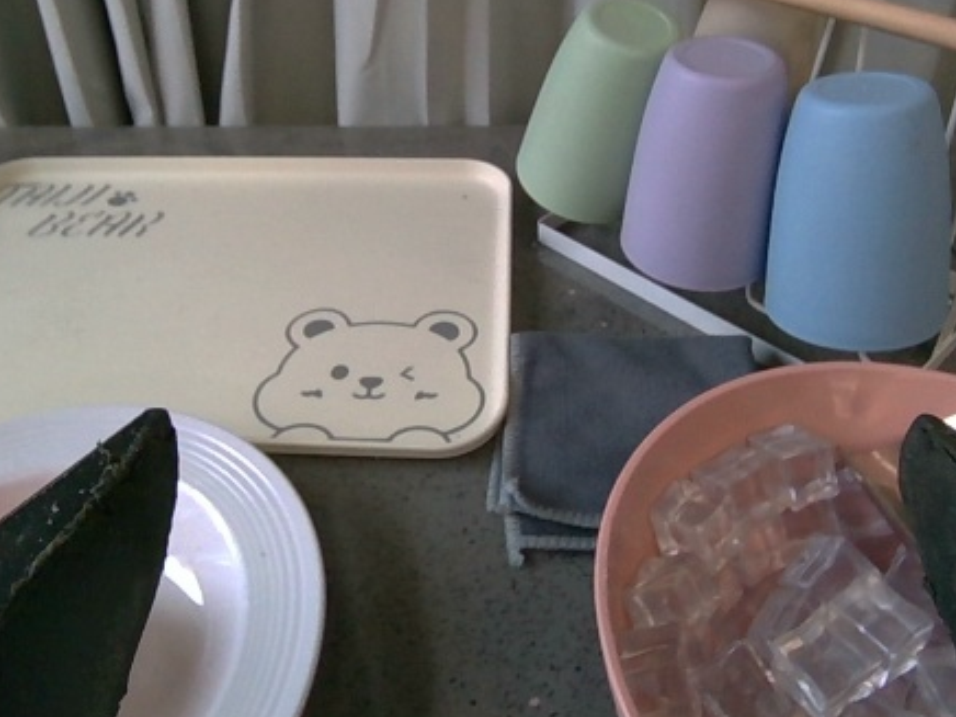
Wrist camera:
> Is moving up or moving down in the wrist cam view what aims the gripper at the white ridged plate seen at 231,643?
Move the hand down.
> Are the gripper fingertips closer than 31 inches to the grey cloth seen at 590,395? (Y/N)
Y
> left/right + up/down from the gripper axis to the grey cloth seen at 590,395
Shift 2.0 inches right and 8.0 inches down.
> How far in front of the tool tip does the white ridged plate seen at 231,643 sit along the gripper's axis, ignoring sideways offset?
4.8 inches ahead.
